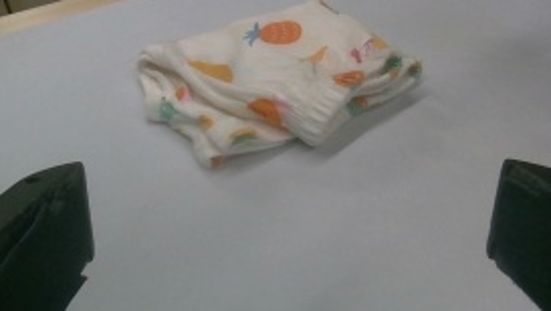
**Figure out whether the point at [422, 283] or the point at [430, 114] is nearer the camera. Answer in JSON.**
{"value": "point at [422, 283]"}

**In this picture, how far from the camera is the point at [170, 104] in m? Answer in JSON.**
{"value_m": 0.248}

**Need to know the nearer one: the point at [112, 257] or the point at [214, 132]. Answer in JSON.**
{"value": "point at [112, 257]"}

**Measure how far the point at [422, 283] and the point at [170, 104] are from each other. Give it in m. Answer in JSON.**
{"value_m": 0.159}

